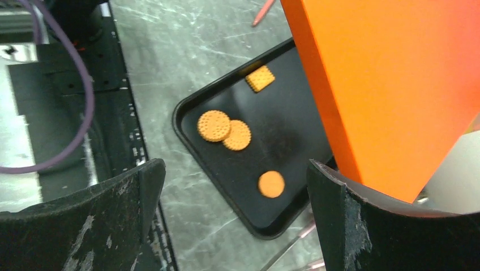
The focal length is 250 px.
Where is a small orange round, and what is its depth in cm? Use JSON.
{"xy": [270, 180], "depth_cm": 38.6}
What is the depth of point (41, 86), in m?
0.300
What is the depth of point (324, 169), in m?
0.122
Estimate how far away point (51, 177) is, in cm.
28.2
